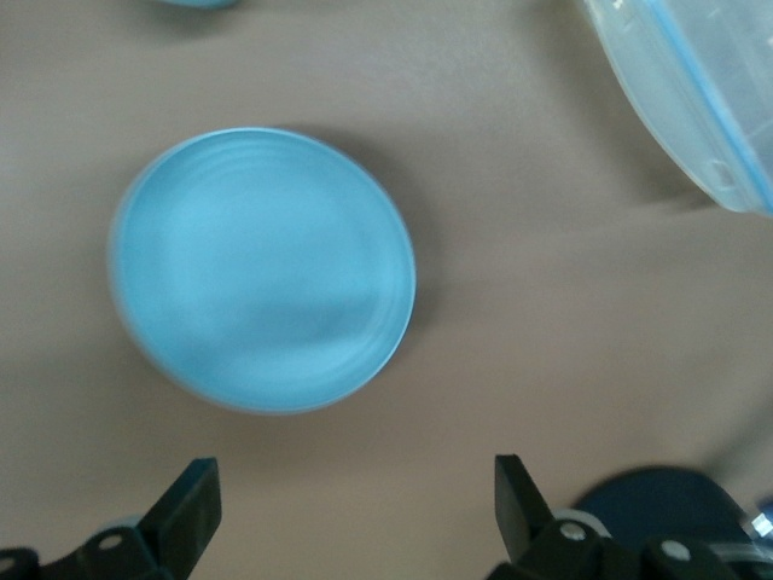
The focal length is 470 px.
Is the gripper pointing at the blue plate at (x=266, y=267) tightly enough, meaning within 5 cm?
A. No
B. Yes
A

What's the remaining forward stroke to the blue plate at (x=266, y=267)?
A. 28.0 cm
B. 17.3 cm
B

